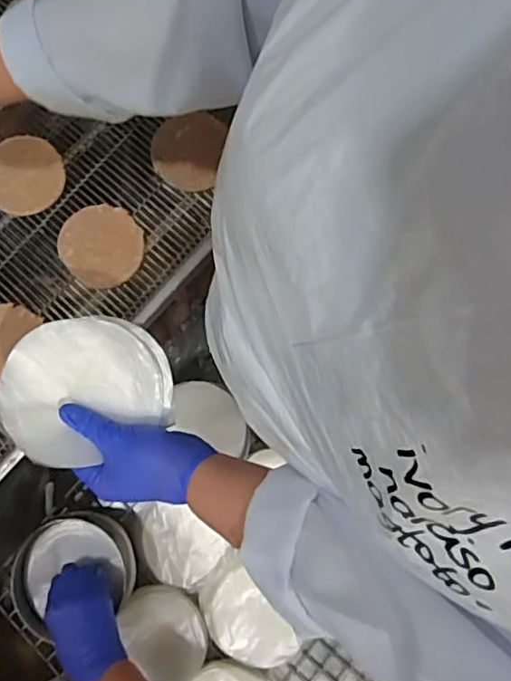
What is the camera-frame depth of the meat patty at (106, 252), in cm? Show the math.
Edge pixels: (56, 246), (146, 246)
Actual size parallel to the image plane ≈ 9.0 cm
Apparent size = 146 − 56 = 90 px
Focal length ≈ 590 px
Distance = focal length × actual size / apparent size = 590 × 9.0 / 90 = 59.0 cm
